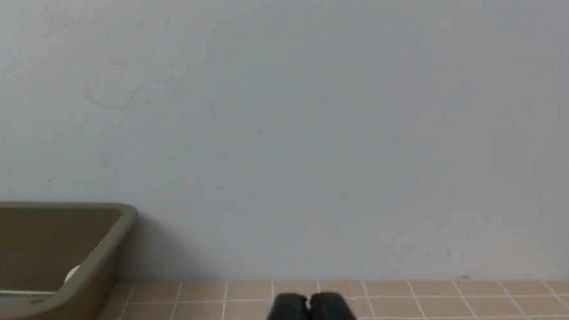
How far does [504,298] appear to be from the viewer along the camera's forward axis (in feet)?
1.893

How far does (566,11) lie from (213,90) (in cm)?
33.3

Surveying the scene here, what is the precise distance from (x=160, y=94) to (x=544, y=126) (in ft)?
1.226

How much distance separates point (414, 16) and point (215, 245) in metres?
0.299

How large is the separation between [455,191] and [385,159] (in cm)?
8.1

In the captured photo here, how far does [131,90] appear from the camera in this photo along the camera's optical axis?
553mm

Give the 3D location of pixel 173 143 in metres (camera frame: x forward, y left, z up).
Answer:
(0.569, 0.108, 0.016)

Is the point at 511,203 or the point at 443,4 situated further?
the point at 511,203

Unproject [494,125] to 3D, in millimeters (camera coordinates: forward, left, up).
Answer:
(567, -205, 34)

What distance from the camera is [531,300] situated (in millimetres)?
571

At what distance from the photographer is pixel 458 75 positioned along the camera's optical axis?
1.814ft

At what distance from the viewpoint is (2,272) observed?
22.89 inches

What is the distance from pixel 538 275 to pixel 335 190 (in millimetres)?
241

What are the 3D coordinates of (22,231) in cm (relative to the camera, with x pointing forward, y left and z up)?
(57.1, 25.7, -7.0)

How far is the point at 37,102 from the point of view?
21.89 inches

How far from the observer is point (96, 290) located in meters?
0.514

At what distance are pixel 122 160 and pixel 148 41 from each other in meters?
0.120

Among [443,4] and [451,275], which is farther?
[451,275]

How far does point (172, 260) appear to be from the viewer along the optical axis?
607mm

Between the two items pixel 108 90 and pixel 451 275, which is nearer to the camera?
pixel 108 90

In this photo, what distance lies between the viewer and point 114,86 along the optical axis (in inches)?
21.73
